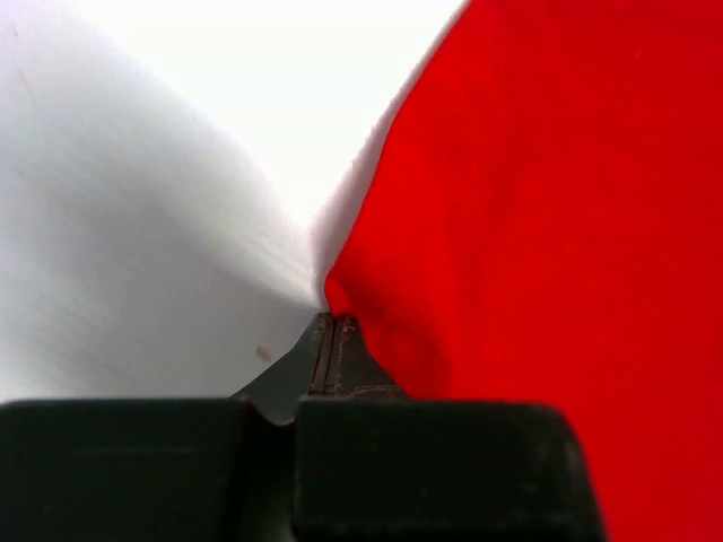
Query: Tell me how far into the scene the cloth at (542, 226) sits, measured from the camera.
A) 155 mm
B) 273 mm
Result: A)
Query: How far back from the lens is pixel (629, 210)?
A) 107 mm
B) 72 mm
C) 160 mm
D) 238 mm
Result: C)
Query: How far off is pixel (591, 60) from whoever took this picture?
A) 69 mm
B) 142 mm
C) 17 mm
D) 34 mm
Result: B)
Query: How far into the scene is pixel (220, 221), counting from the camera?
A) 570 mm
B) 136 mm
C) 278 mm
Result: B)
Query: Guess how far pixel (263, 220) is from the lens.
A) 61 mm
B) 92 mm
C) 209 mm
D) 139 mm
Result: D)
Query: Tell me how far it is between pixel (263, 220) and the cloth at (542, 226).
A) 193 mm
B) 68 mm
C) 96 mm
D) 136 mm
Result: C)
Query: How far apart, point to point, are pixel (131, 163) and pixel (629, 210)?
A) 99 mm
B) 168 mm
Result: B)
